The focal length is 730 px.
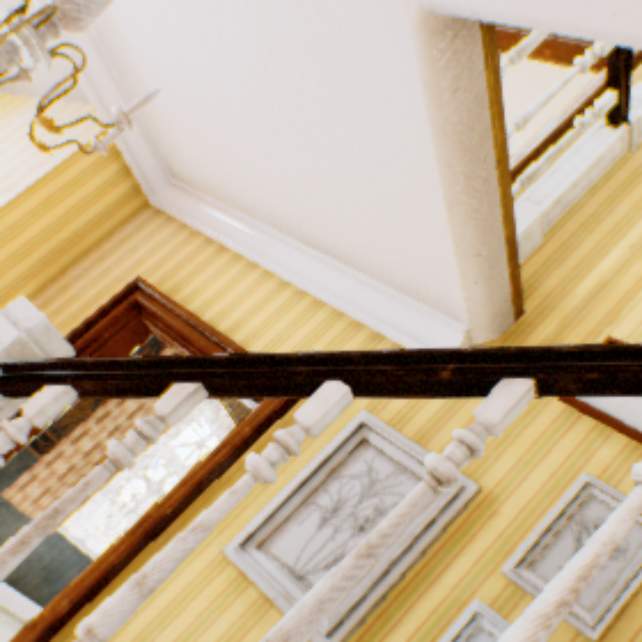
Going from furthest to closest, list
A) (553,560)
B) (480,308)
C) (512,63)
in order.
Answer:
1. (480,308)
2. (512,63)
3. (553,560)

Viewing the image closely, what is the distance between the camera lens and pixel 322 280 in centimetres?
443

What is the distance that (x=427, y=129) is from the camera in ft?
9.76

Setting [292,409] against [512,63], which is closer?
[512,63]

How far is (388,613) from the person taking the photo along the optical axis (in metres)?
3.01

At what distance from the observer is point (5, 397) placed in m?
2.13

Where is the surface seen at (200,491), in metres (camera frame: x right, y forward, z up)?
(-0.62, 3.68, -0.88)

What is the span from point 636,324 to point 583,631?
5.21 feet

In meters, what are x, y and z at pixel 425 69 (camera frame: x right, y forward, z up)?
(0.38, 2.78, 0.90)

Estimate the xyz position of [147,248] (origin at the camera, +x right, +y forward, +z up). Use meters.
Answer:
(-1.23, 5.25, 0.49)

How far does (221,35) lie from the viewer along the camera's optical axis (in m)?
3.66

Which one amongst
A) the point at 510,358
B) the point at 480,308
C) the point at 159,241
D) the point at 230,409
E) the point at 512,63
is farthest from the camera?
the point at 230,409

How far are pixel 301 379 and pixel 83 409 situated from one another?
15.1 feet

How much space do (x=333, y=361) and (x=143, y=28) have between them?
3162 mm

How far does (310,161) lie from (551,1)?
1797 millimetres

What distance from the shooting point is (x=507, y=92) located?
299 inches

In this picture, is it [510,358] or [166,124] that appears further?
[166,124]

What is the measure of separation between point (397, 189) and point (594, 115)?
1.37m

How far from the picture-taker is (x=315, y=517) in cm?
340

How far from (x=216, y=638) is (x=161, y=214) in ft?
10.8

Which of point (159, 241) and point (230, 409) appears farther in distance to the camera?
point (230, 409)

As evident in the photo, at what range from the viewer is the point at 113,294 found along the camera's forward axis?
5013mm

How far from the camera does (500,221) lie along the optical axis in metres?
3.37
